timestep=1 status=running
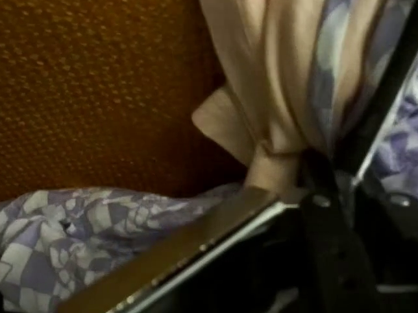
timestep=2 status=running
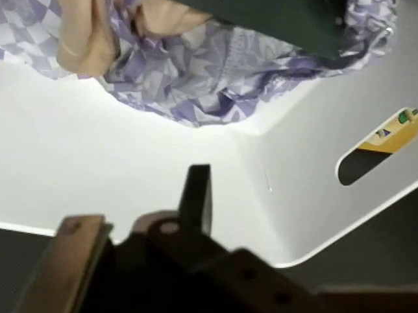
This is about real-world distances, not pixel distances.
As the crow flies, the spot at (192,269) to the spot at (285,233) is 36.1 centimeters.
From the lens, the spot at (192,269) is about 9.7 centimeters away.
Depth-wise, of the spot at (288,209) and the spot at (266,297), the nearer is the spot at (266,297).
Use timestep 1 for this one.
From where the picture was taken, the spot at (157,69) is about 18.9 centimeters away.
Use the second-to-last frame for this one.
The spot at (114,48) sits 18.3 centimeters from the camera.
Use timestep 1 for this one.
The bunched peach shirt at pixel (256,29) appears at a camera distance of 14.9 centimeters.
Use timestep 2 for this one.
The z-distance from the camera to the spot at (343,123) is 42.5 centimeters.
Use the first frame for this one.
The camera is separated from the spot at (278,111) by 15.7 centimeters.
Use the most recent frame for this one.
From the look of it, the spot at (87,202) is 38.9 centimeters from the camera.
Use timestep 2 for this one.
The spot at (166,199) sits 42.5 centimeters from the camera.
